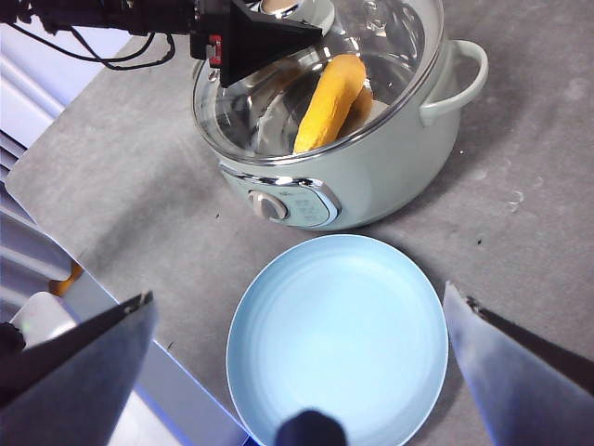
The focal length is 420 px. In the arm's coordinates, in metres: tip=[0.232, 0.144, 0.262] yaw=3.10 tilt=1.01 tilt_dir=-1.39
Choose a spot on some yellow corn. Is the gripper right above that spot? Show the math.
Yellow corn: at (339, 87)
Spot straight below the gripper: (404, 424)
Gap right in the picture ≈ -0.015 m
Gap up in the picture ≈ 0.292 m
Picture right, in the arm's axes = (cos(yaw), sin(yaw)) = (cos(3.10), sin(3.10)) = (-0.999, 0.042)
Picture up, in the arm's axes = (-sin(yaw), cos(yaw)) = (-0.042, -0.999)
Move = gap right · picture right + gap up · picture up = -0.015 · (-0.999, 0.042) + 0.292 · (-0.042, -0.999) = (0.003, -0.292) m
Goal = tip + move = (0.232, 0.144) + (0.003, -0.292) = (0.235, -0.148) m
Length of the move = √(0.003² + (-0.292)²) = 0.292 m
Lined up (within 0.02 m)? 0.292 ≥ 0.02, so no
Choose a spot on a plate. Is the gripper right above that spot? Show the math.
Plate: at (339, 334)
Spot straight below the gripper: (404, 424)
Gap right in the picture ≈ -0.049 m
Gap up in the picture ≈ 0.077 m
Picture right, in the arm's axes = (cos(yaw), sin(yaw)) = (cos(3.10), sin(3.10)) = (-0.999, 0.042)
Picture up, in the arm's axes = (-sin(yaw), cos(yaw)) = (-0.042, -0.999)
Move = gap right · picture right + gap up · picture up = -0.049 · (-0.999, 0.042) + 0.077 · (-0.042, -0.999) = (0.046, -0.079) m
Goal = tip + move = (0.232, 0.144) + (0.046, -0.079) = (0.278, 0.065) m
Length of the move = √(0.046² + (-0.079)²) = 0.091 m
Lined up (within 0.02 m)? 0.091 ≥ 0.02, so no
